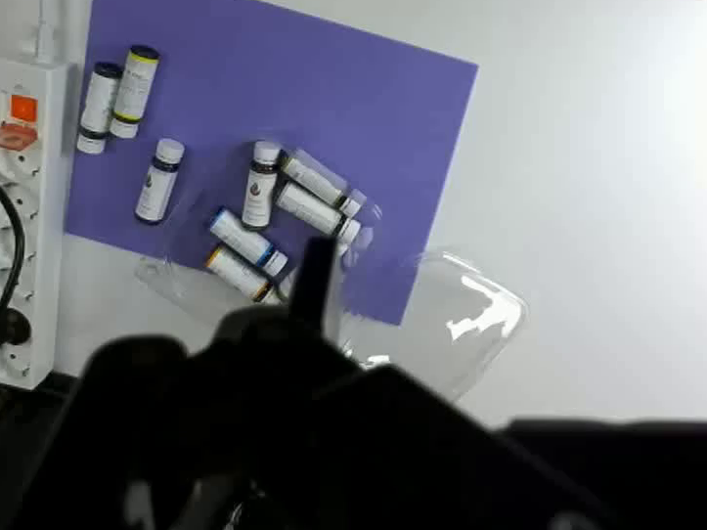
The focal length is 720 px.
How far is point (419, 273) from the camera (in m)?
0.66
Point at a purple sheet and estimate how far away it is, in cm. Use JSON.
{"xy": [274, 74], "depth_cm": 60.7}
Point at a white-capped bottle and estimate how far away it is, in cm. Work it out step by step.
Pixel: (169, 150)
Edges: (146, 222), (172, 139)
Size in pixels = √((172 - 146)² + (222 - 139)²) = 87 px
Physical size ≈ 8.0 cm
Depth = focal length · physical size / size in pixels = 720 · 8.0 / 87 = 66.2 cm
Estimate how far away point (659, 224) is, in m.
0.63
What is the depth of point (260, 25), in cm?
59.5
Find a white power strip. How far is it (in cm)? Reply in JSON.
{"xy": [30, 84], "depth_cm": 58.7}
